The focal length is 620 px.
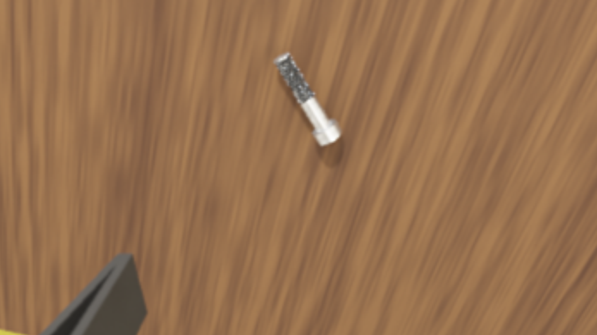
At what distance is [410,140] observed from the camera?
0.712 ft

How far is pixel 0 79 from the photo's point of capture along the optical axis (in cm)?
23.0

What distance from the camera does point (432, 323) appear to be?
25.6 centimetres

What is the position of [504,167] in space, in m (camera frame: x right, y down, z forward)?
(0.075, 0.000, 0.216)

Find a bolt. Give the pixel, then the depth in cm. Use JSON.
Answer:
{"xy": [308, 102], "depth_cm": 20.8}

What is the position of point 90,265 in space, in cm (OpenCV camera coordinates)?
(-8.4, 4.1, 26.6)

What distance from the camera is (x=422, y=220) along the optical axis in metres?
0.232

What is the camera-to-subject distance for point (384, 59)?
20.4 cm

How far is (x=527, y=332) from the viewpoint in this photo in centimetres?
25.1

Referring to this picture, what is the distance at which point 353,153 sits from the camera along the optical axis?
8.78 inches

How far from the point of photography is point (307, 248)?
246 mm
